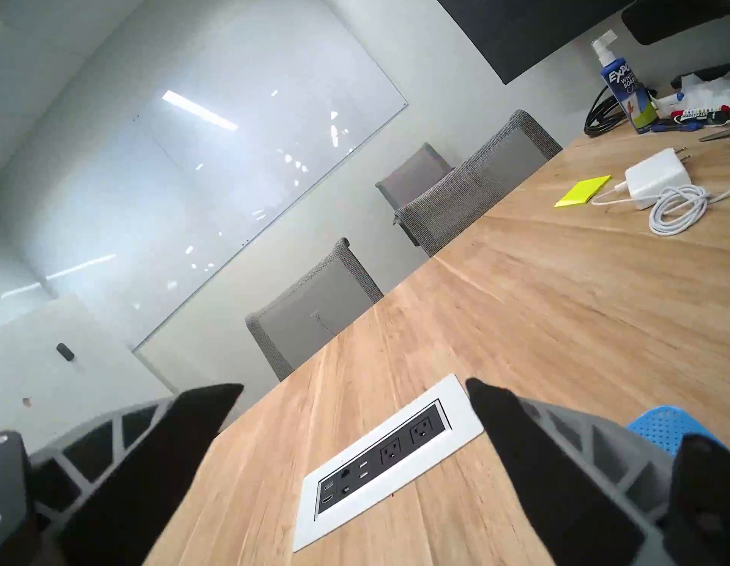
The range from the camera to the point at (240, 38) is 236 centimeters.
Between the point at (399, 316) and the point at (368, 232), the nearer to the camera turns out to be the point at (399, 316).
Going straight from the point at (1, 373) to the point at (368, 232) covers 240 centimeters.
Looking through the camera, the point at (109, 202) is about 251 centimeters away.
Seen from the camera, the point at (131, 57) lies at a depth of 232 centimeters.
